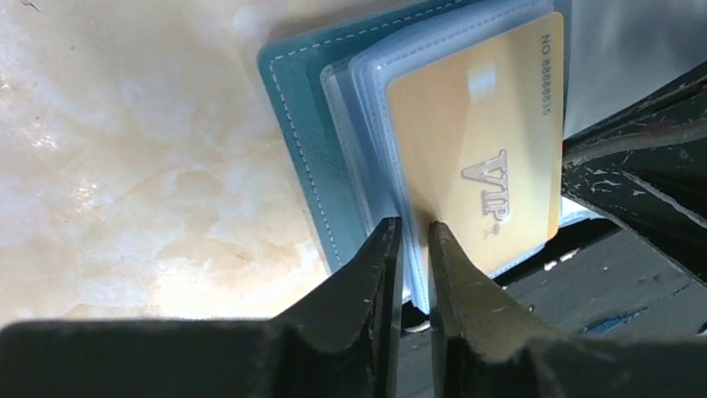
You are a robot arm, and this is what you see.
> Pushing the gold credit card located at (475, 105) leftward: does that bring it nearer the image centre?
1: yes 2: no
1
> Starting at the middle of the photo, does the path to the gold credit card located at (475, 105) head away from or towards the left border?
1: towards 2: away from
2
